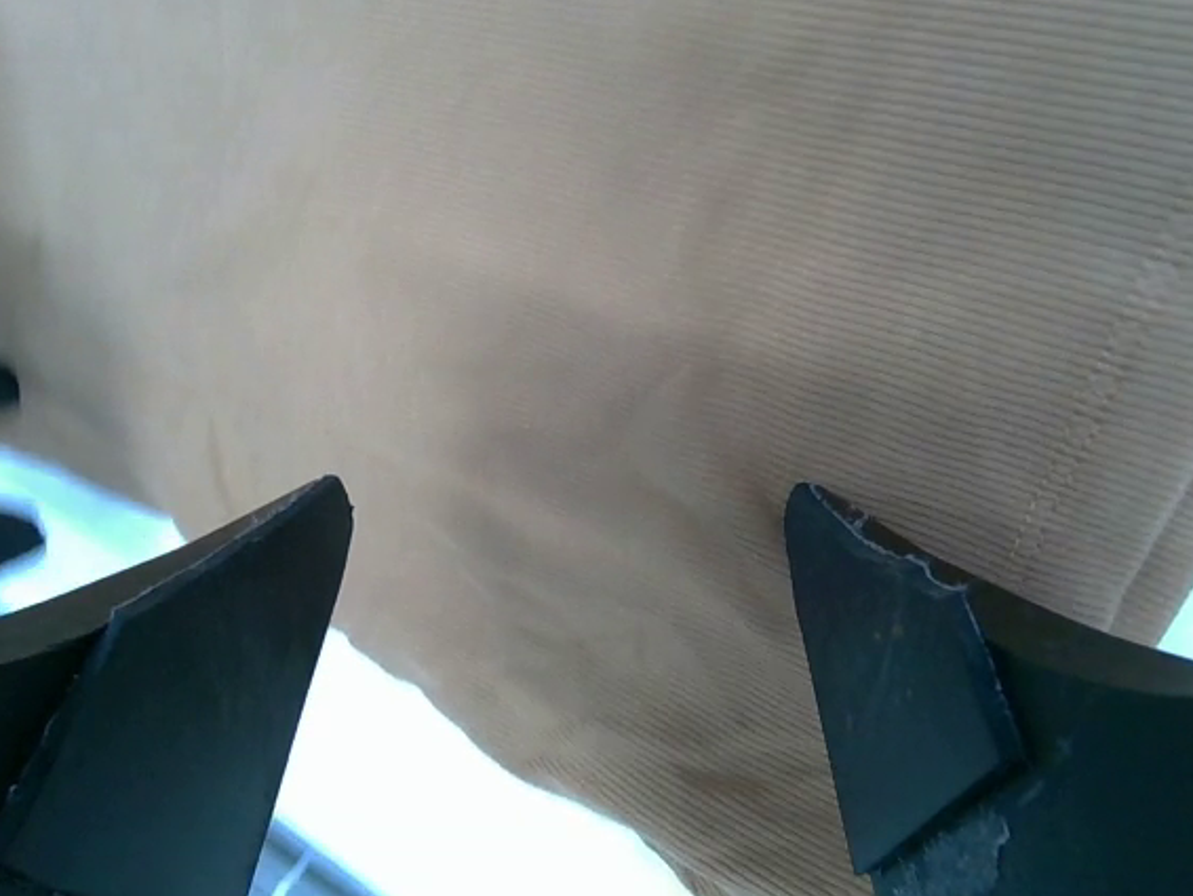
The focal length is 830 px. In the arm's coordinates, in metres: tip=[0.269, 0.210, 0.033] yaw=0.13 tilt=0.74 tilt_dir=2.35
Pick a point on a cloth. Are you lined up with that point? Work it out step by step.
Cloth: pixel (580, 222)
Spot straight below the gripper: (619, 467)
Gap right in the picture ≈ -0.008 m
Gap up in the picture ≈ 0.048 m
Picture right, in the arm's axes = (cos(yaw), sin(yaw)) = (cos(0.13), sin(0.13)) = (0.992, 0.130)
Picture up, in the arm's axes = (-sin(yaw), cos(yaw)) = (-0.130, 0.992)
Move = gap right · picture right + gap up · picture up = -0.008 · (0.992, 0.130) + 0.048 · (-0.130, 0.992) = (-0.014, 0.047) m
Goal = tip + move = (0.269, 0.210) + (-0.014, 0.047) = (0.255, 0.257) m
Distance to move = √((-0.014)² + 0.047²) = 0.049 m
Lined up (within 0.02 m)? 0.049 ≥ 0.02, so no
